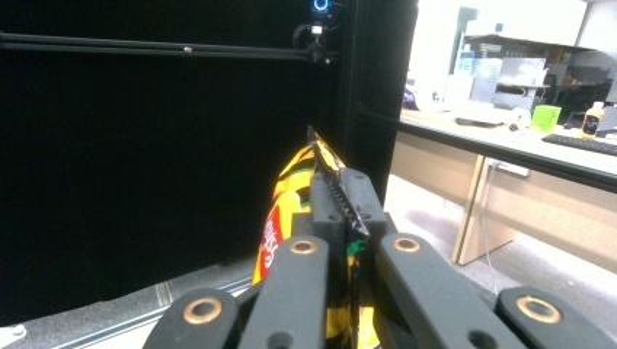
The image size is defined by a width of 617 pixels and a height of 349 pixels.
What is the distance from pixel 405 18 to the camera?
1.21m

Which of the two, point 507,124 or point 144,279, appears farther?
point 507,124

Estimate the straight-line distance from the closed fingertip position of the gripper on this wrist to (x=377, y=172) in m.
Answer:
1.35

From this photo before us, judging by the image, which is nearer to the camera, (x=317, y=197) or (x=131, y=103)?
(x=317, y=197)

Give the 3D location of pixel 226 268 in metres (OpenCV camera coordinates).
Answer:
(-0.405, 0.465, 1.570)

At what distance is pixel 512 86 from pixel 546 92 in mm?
855

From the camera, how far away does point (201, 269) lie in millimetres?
1545

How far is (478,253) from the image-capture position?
1.79m

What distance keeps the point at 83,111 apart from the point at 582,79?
20.263 feet

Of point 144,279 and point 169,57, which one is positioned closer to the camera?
point 169,57

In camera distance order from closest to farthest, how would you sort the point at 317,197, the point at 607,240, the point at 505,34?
the point at 317,197 < the point at 607,240 < the point at 505,34

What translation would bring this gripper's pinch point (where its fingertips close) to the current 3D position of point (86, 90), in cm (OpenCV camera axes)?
(-70.8, -27.2, 88.0)

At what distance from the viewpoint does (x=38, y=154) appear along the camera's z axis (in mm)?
979

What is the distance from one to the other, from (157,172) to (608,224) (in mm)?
1714

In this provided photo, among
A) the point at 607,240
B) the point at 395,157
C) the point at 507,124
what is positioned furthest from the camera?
the point at 395,157

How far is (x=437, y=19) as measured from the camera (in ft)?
12.66

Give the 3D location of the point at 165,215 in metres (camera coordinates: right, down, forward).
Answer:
(-0.570, 0.165, 1.262)

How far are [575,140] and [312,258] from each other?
168.8cm

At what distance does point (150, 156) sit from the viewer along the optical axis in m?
1.16

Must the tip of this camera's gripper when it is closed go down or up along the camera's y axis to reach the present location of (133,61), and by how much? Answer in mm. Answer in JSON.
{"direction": "up", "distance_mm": 379}

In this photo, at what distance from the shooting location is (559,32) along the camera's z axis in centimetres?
459.3

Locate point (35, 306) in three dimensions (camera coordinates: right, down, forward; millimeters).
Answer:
(-968, 468, 1119)

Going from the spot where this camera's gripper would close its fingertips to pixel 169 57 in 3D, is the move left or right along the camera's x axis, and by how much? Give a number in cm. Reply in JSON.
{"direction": "left", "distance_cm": 48.6}

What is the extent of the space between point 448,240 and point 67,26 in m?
2.09

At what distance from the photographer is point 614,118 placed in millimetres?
1558

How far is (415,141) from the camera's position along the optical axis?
1.85 meters

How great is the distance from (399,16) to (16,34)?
122.9 centimetres
